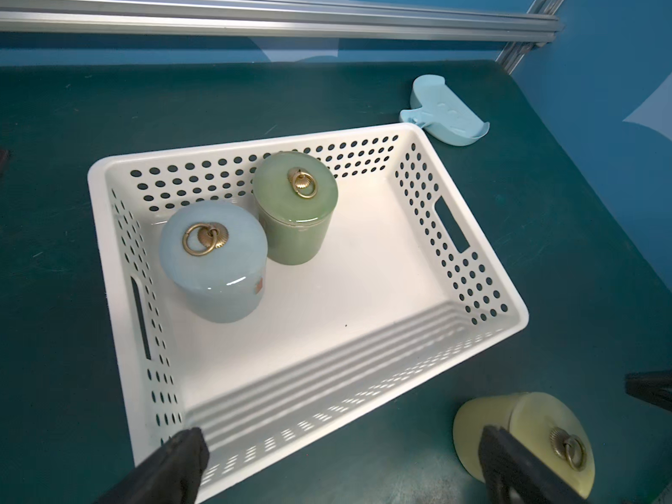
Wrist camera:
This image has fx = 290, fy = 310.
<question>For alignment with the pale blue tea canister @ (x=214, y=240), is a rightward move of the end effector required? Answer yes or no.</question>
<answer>No</answer>
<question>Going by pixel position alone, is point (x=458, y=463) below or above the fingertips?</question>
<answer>Below</answer>
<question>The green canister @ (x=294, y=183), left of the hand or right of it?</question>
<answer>Left</answer>
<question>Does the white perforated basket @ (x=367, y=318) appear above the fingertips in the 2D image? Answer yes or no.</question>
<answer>Yes</answer>
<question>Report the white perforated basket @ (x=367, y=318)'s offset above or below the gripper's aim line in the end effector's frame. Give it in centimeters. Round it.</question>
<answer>Down: 10 cm</answer>
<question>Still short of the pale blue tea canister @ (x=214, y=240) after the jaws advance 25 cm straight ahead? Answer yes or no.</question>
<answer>No</answer>
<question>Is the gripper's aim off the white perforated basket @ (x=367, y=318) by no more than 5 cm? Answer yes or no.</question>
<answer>No</answer>
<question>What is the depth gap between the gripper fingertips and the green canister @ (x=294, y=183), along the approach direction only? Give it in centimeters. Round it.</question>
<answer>Around 19 cm</answer>
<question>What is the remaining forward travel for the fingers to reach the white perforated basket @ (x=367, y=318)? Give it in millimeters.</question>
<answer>Around 200 mm</answer>
